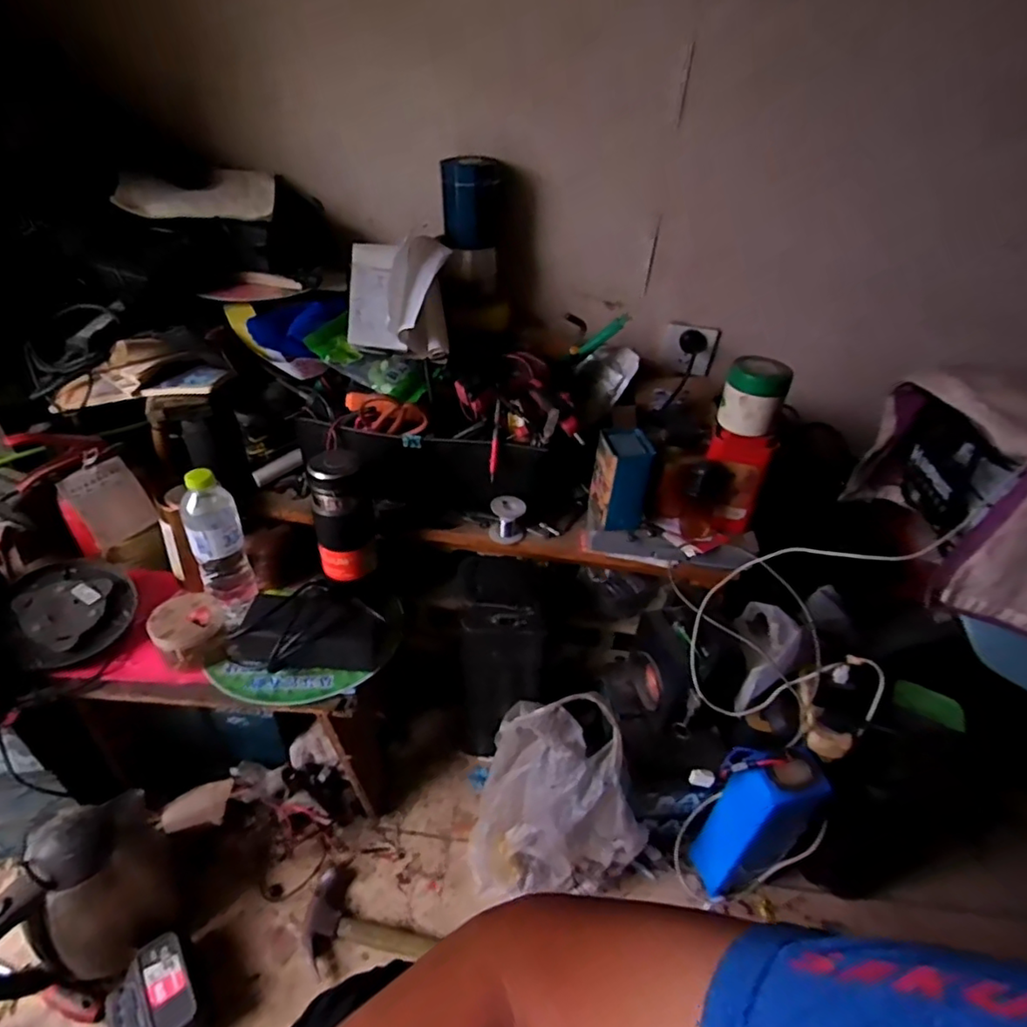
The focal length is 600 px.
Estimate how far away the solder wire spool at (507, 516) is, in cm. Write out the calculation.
Edge pixels: (507, 495), (507, 544)
Physical size ≈ 7.2 cm
Size in pixels = 544 − 495 = 49 px
Distance = focal length × physical size ÷ size in pixels = 600 × 7.2 ÷ 49 = 88.2 cm
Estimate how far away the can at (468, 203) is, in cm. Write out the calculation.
Edge pixels: (472, 155), (472, 250)
Physical size ≈ 14.2 cm
Size in pixels = 250 − 155 = 95 px
Distance = focal length × physical size ÷ size in pixels = 600 × 14.2 ÷ 95 = 89.7 cm
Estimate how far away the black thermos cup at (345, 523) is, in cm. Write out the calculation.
Edge pixels: (333, 449), (353, 582)
Physical size ≈ 18.0 cm
Size in pixels = √((353 − 333)² + (582 − 449)²) = 134 px
Distance = focal length × physical size ÷ size in pixels = 600 × 18.0 ÷ 134 = 80.6 cm
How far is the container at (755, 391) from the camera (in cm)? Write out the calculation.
Edge pixels: (765, 357), (740, 436)
Physical size ≈ 10.8 cm
Size in pixels = √((765 − 740)² + (436 − 357)²) = 83 px
Distance = focal length × physical size ÷ size in pixels = 600 × 10.8 ÷ 83 = 78.1 cm
